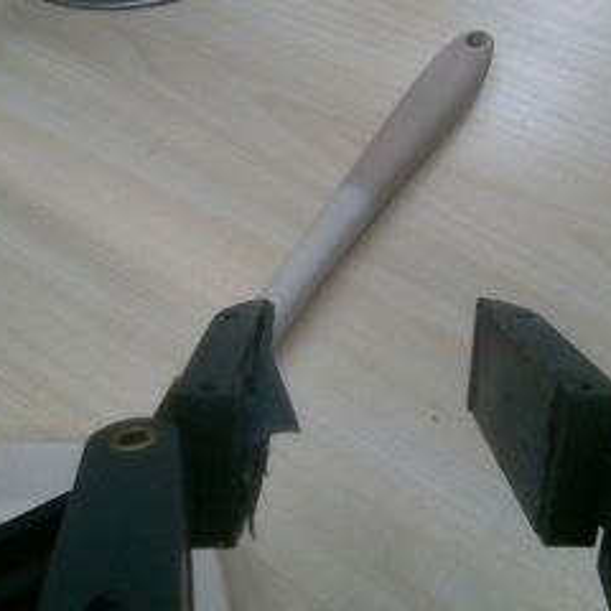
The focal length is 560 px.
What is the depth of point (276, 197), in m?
0.215
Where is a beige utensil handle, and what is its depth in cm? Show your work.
Position in the image: (441, 95)
Endpoints: (355, 166), (390, 195)
Size in the image = √((390 - 355)² + (195 - 166)²) = 45 px
True size ≈ 1.7 cm
Distance = focal length × true size / size in the image = 560 × 1.7 / 45 = 21.2 cm
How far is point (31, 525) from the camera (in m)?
0.063
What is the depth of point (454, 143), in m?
0.230
